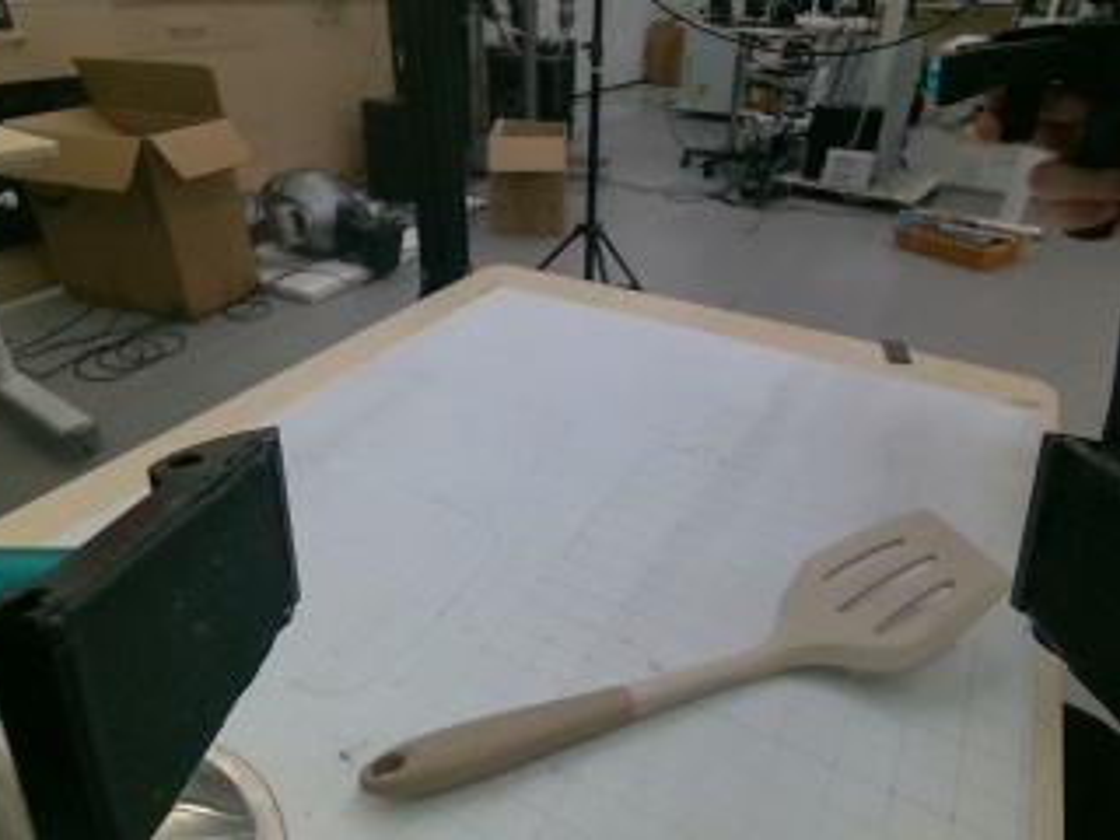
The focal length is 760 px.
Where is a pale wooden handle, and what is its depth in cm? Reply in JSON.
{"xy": [460, 754], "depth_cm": 30.7}
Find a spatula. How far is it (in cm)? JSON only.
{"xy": [890, 593], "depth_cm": 37.0}
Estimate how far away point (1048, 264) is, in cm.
286.0
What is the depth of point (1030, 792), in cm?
31.3
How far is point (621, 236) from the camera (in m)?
3.02
